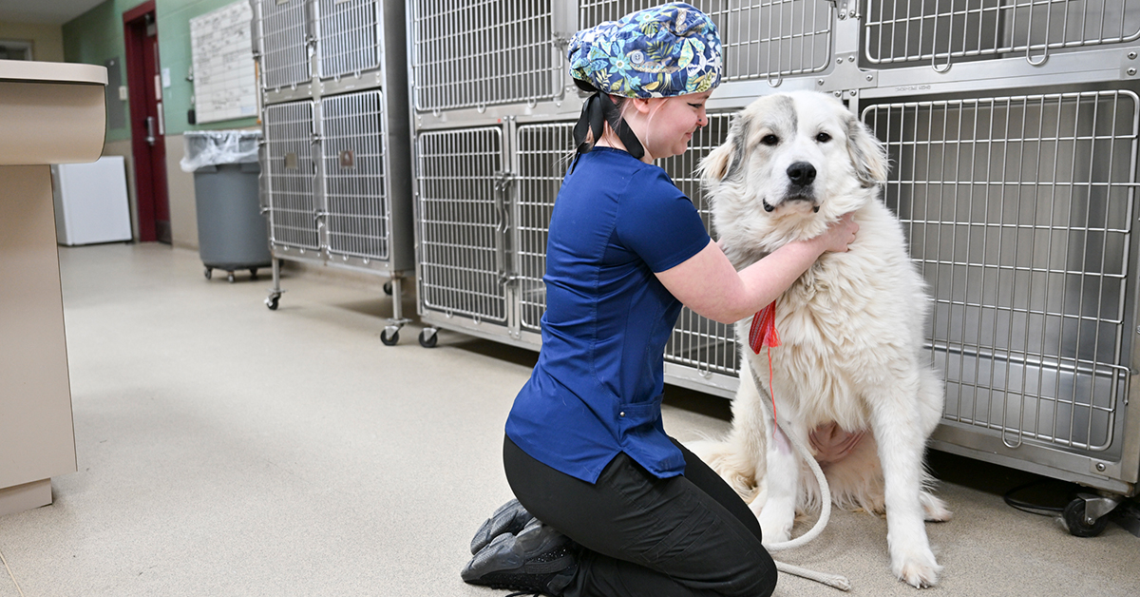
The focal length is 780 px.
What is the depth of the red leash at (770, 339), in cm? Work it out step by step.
Opposite edges: (763, 308), (777, 424)
Actual span ≈ 26.0 cm
Apparent span = √((777 - 763)² + (424 - 308)²) = 117 px
Depth = focal length · actual span / apparent span = 780 · 26.0 / 117 = 173.3 cm
